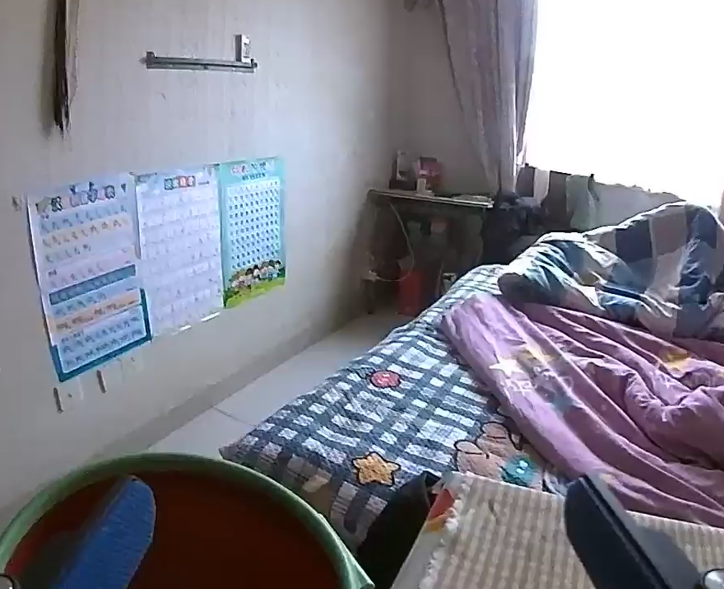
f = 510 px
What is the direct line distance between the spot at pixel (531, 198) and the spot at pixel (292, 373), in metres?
1.625 metres
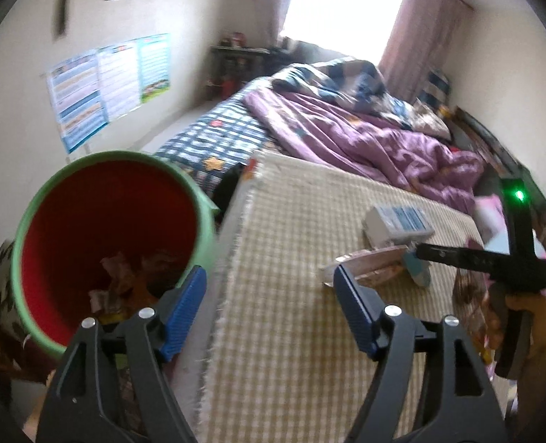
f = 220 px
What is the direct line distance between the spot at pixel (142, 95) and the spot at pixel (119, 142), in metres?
0.433 metres
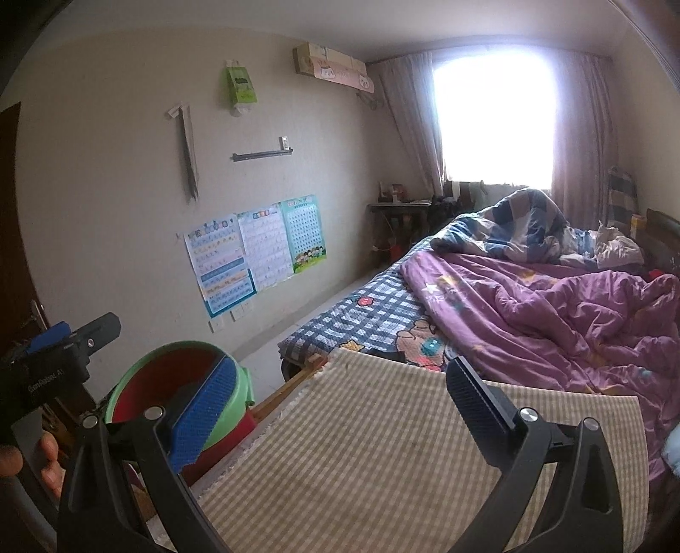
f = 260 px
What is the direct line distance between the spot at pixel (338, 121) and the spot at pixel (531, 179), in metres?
2.011 metres
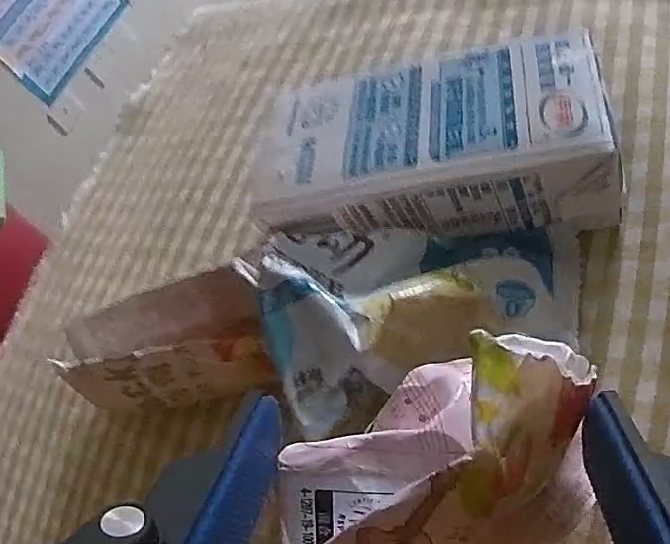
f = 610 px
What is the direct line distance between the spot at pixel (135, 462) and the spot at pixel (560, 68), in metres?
0.203 metres
